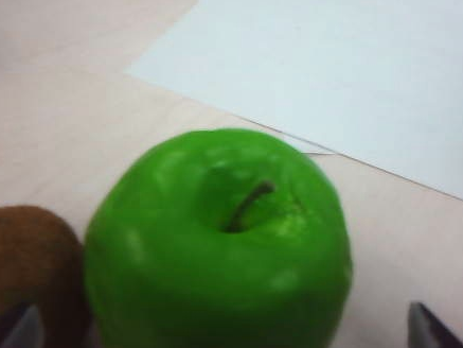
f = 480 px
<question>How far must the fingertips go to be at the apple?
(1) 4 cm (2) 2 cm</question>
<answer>(2) 2 cm</answer>
